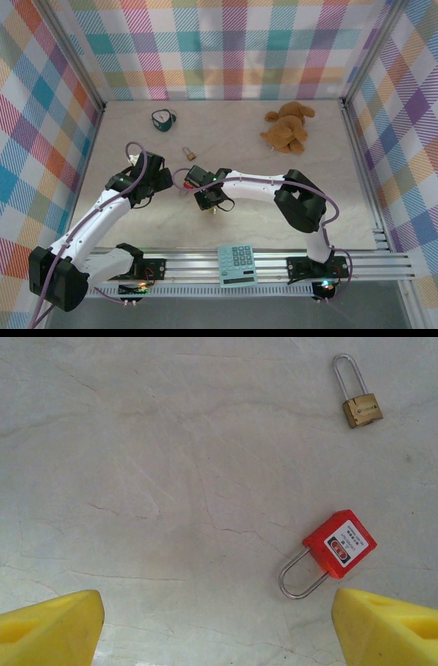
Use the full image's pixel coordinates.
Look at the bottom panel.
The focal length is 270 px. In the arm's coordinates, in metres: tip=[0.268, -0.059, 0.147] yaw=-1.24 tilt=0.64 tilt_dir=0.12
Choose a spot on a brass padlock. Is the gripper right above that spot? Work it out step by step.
Brass padlock: at (362, 409)
Going straight down, the gripper lands at: (192, 572)
Offset right in the picture ≈ 0.153 m
Offset up in the picture ≈ 0.144 m
Picture right, in the arm's axes = (cos(yaw), sin(yaw)) = (cos(-1.24), sin(-1.24)) = (0.325, -0.946)
Picture up, in the arm's axes = (-sin(yaw), cos(yaw)) = (0.946, 0.325)
Move = offset right × picture right + offset up × picture up = 0.153 × (0.325, -0.946) + 0.144 × (0.946, 0.325) = (0.186, -0.098) m
Goal = tip + move = (0.268, -0.059) + (0.186, -0.098) = (0.454, -0.157) m
Distance to move = √(0.186² + (-0.098)²) = 0.210 m
Lined up (within 0.02 m)? 0.210 ≥ 0.02, so no
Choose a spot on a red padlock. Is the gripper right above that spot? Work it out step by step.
Red padlock: at (340, 544)
Going straight down, the gripper lands at: (192, 572)
Offset right in the picture ≈ 0.118 m
Offset up in the picture ≈ 0.022 m
Picture right, in the arm's axes = (cos(yaw), sin(yaw)) = (cos(-1.24), sin(-1.24)) = (0.325, -0.946)
Picture up, in the arm's axes = (-sin(yaw), cos(yaw)) = (0.946, 0.325)
Move = offset right × picture right + offset up × picture up = 0.118 × (0.325, -0.946) + 0.022 × (0.946, 0.325) = (0.059, -0.104) m
Goal = tip + move = (0.268, -0.059) + (0.059, -0.104) = (0.327, -0.163) m
Distance to move = √(0.059² + (-0.104)²) = 0.120 m
Lined up (within 0.02 m)? 0.120 ≥ 0.02, so no
